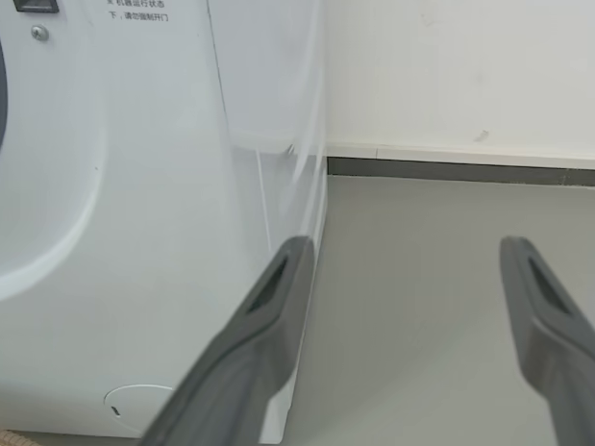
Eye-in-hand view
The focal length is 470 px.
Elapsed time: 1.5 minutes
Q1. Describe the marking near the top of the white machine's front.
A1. small dark Chinese characters

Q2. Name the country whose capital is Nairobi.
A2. Nairobi is the capital of Kenya.

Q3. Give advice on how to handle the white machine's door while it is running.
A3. Don't force the door open; wait until the machine has stopped.

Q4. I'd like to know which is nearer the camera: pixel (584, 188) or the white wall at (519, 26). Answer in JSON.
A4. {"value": "white wall at (519, 26)"}

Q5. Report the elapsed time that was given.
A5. The elapsed time is 1.5 minutes.

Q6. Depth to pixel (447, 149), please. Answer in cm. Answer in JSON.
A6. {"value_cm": 92.1}

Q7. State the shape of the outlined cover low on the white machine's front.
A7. rounded, roughly oval

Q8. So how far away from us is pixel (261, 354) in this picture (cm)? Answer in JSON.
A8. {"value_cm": 8.6}

